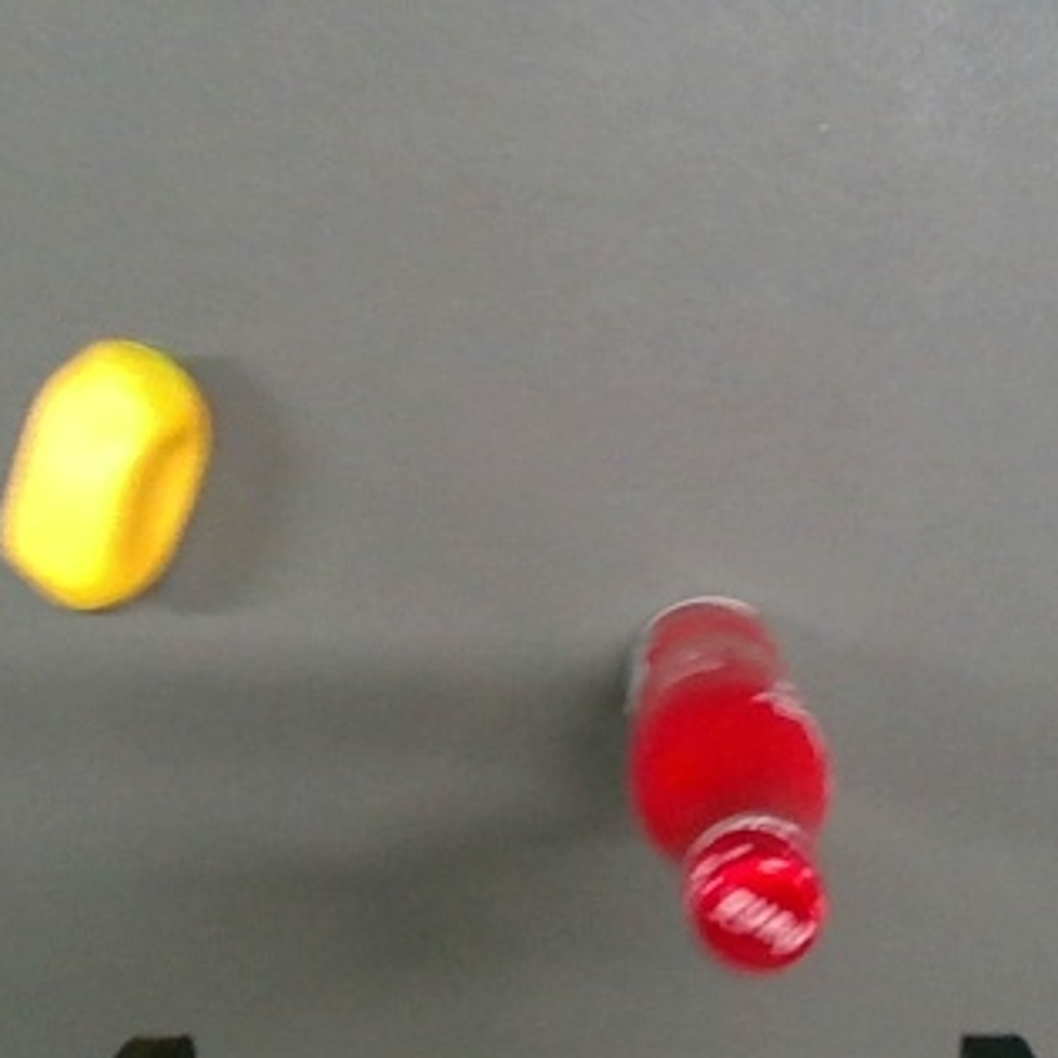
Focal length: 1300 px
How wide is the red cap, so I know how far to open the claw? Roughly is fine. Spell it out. three centimetres
